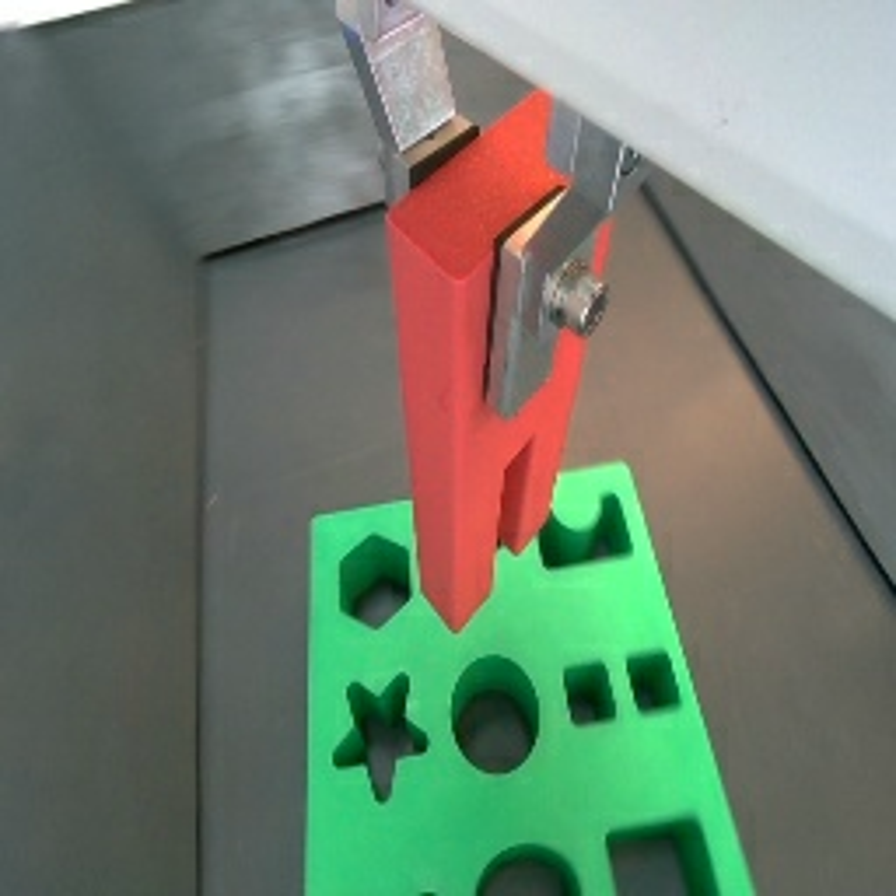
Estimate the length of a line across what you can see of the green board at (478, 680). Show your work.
Actual size ≈ 23.1 cm
Edge pixels: (309, 680), (691, 680)
Size in pixels = 691 − 309 = 382 px
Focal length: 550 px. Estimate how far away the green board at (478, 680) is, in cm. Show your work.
Depth = focal length × actual size / size in pixels = 550 × 23.1 / 382 = 33.3 cm
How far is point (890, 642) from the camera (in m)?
0.375
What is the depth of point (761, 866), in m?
0.322
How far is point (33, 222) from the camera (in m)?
0.455
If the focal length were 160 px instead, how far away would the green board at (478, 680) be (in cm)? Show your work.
Depth = focal length × actual size / size in pixels = 160 × 23.1 / 382 = 9.7 cm
